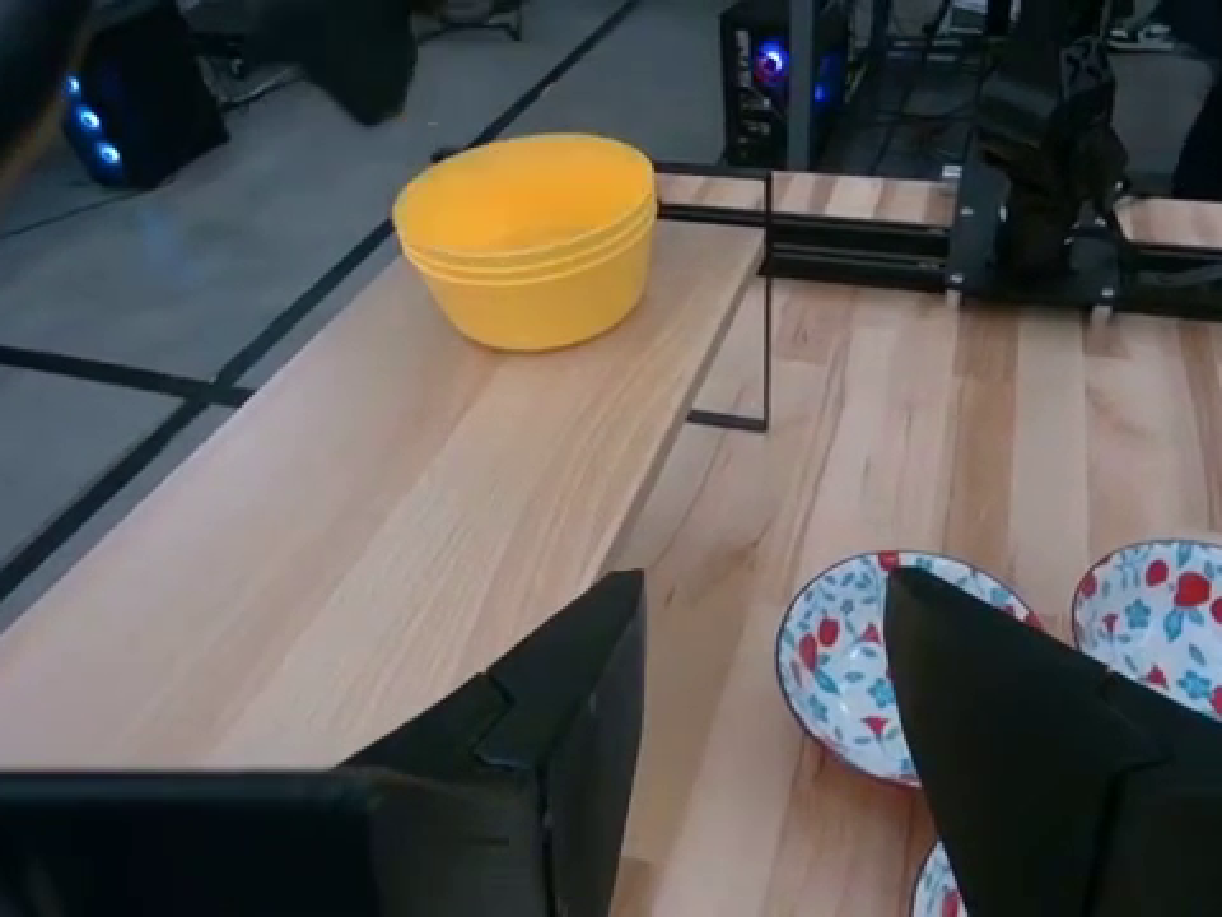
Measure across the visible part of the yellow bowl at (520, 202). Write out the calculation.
True size ≈ 11.7 cm
Edge pixels: (394, 225), (652, 177)
Size in the image = √((652 − 394)² + (225 − 177)²) = 262 px
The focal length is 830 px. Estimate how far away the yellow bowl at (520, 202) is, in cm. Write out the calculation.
Depth = focal length × true size / size in the image = 830 × 11.7 / 262 = 37.1 cm
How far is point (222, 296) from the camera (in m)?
2.354
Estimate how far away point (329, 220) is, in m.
2.652
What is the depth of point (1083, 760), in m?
0.063
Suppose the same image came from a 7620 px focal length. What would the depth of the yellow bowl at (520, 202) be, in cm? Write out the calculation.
Depth = focal length × true size / size in the image = 7620 × 11.7 / 262 = 340.3 cm
